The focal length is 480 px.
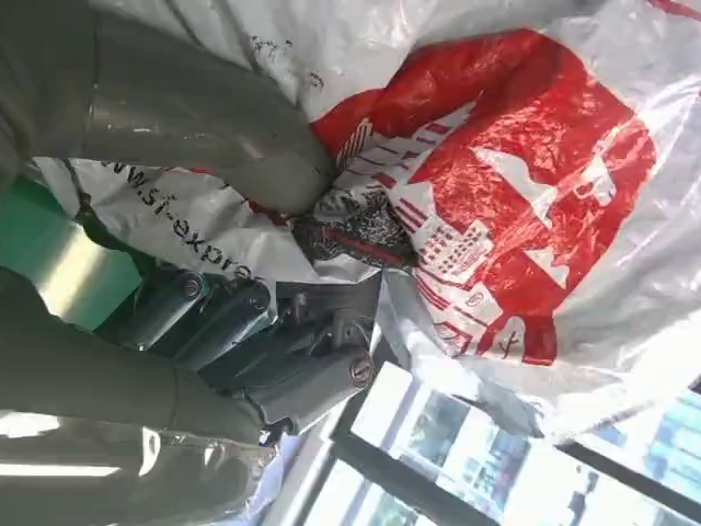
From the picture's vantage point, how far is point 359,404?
106.30 inches

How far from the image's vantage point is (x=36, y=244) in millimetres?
387

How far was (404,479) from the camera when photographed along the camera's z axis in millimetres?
2471

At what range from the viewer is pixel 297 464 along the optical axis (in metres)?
2.52

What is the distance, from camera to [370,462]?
2.56 m
